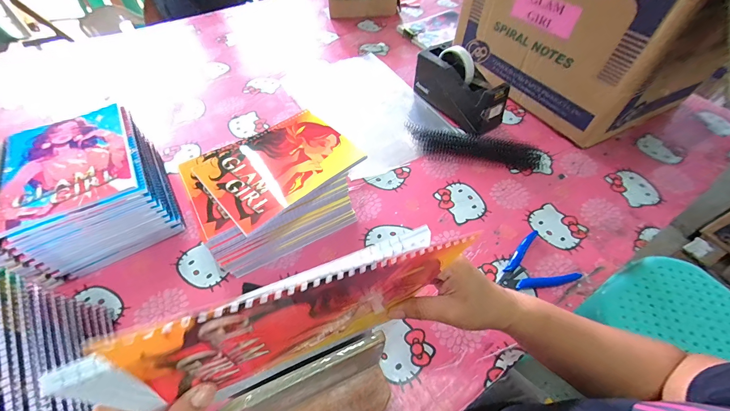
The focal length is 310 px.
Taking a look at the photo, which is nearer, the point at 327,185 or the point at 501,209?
the point at 327,185

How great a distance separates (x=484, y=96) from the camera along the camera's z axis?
555mm

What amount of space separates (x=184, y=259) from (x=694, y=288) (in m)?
1.040

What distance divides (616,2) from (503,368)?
56.3 cm

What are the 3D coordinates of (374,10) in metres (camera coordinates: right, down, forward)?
(0.028, -0.593, 0.937)

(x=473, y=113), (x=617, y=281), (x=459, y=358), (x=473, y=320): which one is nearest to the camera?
(x=473, y=320)

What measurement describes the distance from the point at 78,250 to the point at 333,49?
0.734m

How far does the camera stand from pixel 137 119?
0.643 meters

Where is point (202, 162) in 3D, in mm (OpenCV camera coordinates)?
(-231, -61, 438)

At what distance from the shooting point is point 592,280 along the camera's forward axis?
0.430 meters

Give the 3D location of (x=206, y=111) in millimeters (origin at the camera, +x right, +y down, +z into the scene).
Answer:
(-343, -204, 669)

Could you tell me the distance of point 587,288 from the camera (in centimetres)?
42.6

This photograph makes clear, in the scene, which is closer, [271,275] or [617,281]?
[271,275]

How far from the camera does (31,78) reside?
0.784 meters

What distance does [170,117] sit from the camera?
0.652m

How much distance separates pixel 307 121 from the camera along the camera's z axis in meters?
0.491

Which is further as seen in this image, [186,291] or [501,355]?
[186,291]

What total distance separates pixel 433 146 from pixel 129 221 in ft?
1.632

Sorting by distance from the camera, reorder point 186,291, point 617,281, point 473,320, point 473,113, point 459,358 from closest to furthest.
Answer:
point 473,320
point 459,358
point 186,291
point 473,113
point 617,281

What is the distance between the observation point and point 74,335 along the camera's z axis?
0.330 m

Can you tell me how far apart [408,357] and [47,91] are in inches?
39.71

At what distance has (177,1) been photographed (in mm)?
1367

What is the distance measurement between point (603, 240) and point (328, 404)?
0.462 m
